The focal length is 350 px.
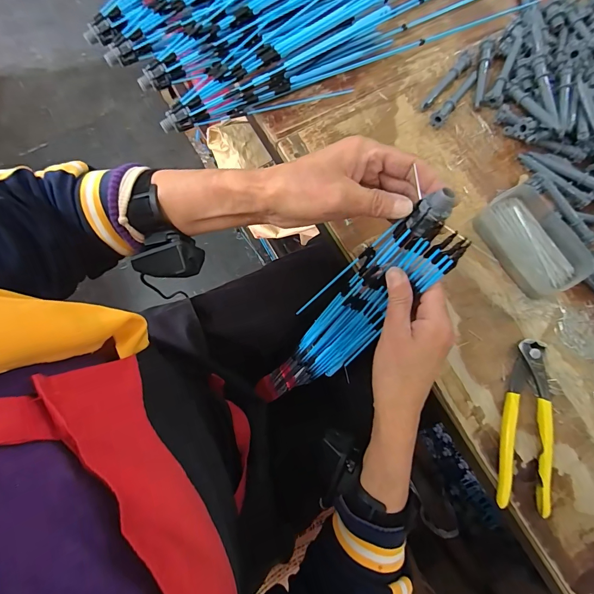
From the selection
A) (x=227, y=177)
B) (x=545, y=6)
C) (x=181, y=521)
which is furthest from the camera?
(x=545, y=6)

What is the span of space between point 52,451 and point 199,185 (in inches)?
8.30

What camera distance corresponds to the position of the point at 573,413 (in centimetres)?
36.3

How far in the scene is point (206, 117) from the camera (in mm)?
417

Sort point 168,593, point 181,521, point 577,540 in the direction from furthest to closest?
point 577,540, point 181,521, point 168,593

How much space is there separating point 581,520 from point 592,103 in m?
0.458

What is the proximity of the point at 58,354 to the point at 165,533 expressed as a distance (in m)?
0.131

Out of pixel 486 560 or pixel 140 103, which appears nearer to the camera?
pixel 486 560

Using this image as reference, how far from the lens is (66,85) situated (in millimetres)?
1460

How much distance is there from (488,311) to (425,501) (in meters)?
0.858

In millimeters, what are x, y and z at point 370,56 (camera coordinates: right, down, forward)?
(94, -305, 450)

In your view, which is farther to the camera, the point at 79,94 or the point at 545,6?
the point at 79,94

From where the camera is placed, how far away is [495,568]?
85.6cm

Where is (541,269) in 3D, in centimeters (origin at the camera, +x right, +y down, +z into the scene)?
(26.6, -2.9, 38.0)

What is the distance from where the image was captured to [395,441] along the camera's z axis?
28.4cm

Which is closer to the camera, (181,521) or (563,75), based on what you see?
(181,521)

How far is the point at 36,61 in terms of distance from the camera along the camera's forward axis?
150.6cm

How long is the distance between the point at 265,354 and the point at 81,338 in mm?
263

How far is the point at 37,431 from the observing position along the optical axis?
19.3 cm

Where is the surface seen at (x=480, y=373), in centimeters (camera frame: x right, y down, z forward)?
(19.5, 8.3, 36.9)

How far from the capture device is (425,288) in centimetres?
29.1

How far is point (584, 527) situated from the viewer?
335mm

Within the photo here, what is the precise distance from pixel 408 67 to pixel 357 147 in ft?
0.975
